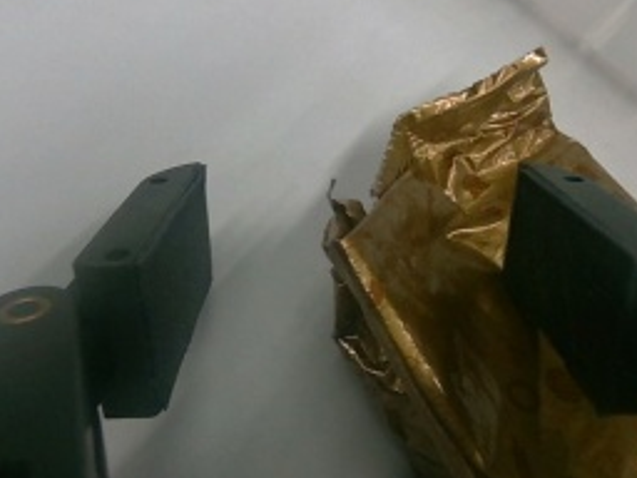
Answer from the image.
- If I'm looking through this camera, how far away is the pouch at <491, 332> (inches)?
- 3.5 inches.
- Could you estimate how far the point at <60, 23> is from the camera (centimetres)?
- 12.6 centimetres.
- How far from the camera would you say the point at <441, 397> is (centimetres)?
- 8.2 centimetres.
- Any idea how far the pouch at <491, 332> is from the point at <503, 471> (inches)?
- 0.8 inches.
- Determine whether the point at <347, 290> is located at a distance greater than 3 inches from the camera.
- Yes.
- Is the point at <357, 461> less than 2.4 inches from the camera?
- No.
